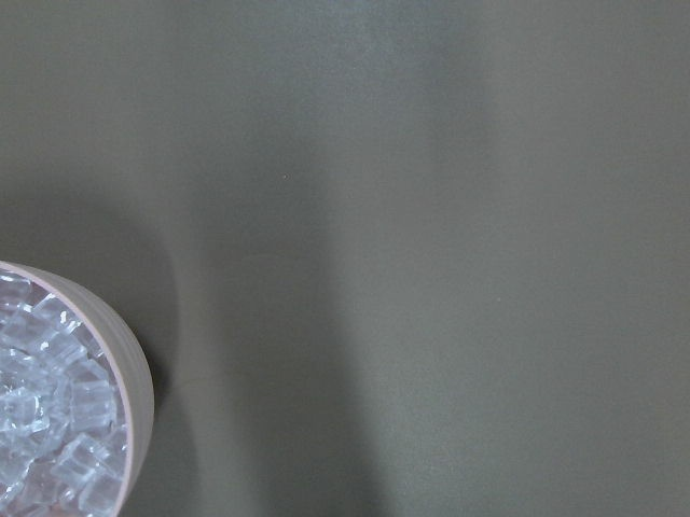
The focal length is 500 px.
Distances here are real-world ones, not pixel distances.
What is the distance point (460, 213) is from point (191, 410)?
0.25 m

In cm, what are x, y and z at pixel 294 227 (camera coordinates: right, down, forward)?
(-3.7, -2.1, 36.0)

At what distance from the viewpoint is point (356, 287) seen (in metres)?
0.36

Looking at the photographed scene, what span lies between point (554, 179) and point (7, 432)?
1.283ft

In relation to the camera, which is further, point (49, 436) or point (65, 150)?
point (65, 150)

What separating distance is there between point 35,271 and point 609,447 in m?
0.39

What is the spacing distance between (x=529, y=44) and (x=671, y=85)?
0.10m

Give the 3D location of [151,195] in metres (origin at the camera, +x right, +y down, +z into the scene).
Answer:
(-0.144, -0.045, 0.367)

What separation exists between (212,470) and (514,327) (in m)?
0.25

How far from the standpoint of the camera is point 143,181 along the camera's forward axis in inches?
14.46

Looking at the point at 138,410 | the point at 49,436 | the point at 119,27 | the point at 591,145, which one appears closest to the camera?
the point at 138,410

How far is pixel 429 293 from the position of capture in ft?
1.16

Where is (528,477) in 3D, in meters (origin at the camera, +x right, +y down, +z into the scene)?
(0.130, 0.158, 0.356)

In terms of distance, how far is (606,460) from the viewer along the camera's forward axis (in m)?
0.35

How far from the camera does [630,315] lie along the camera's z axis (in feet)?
1.13

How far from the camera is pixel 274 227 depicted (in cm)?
36.1

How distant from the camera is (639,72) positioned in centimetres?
33.6

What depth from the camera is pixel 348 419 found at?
36.4 cm

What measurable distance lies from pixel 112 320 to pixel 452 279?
0.23m

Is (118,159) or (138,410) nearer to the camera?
(138,410)

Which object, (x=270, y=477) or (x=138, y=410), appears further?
(x=270, y=477)

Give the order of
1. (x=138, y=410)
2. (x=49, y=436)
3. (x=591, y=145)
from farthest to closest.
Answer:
(x=591, y=145) > (x=49, y=436) > (x=138, y=410)

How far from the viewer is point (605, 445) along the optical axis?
0.35m
